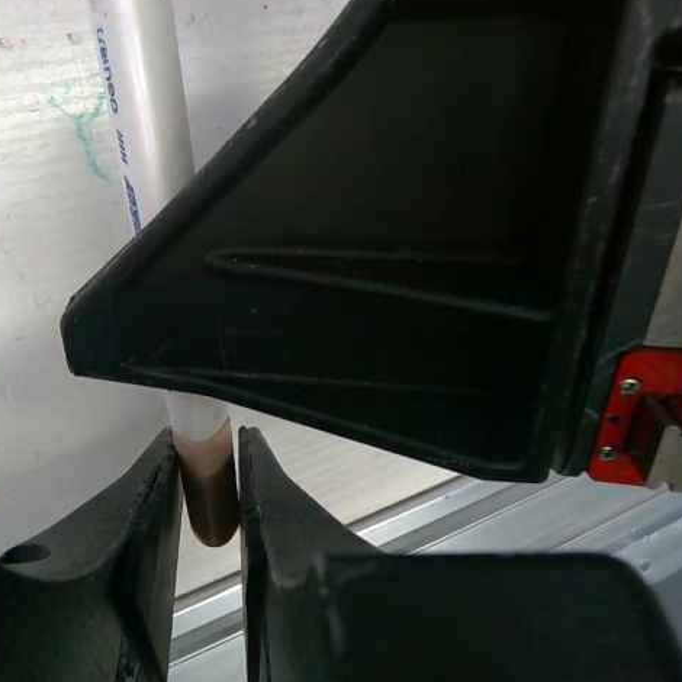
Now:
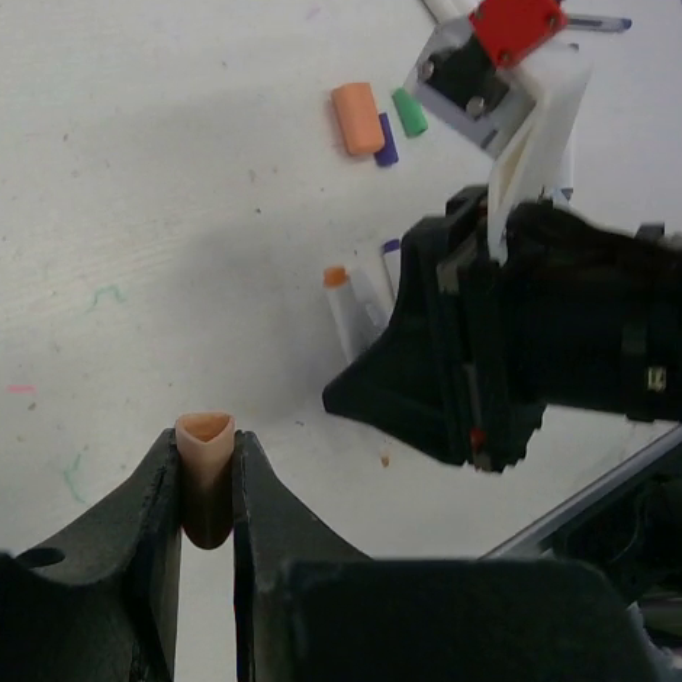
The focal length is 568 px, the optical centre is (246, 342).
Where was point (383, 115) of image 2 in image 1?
out of view
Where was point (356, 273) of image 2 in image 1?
out of view
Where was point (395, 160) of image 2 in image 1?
out of view
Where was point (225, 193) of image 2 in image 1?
out of view
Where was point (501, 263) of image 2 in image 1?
out of view
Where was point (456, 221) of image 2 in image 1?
moved
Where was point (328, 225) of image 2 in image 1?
out of view
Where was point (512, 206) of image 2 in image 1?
moved
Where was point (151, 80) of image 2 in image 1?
out of view
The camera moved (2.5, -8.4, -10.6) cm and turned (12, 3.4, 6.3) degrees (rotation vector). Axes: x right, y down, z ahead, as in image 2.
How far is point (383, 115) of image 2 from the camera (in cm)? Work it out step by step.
Same point in image 1: out of view, so can't triangulate
Depth by eye ≈ 34.3 cm
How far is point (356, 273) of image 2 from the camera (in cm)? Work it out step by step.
Same point in image 1: out of view, so can't triangulate
Depth by eye ≈ 33.2 cm
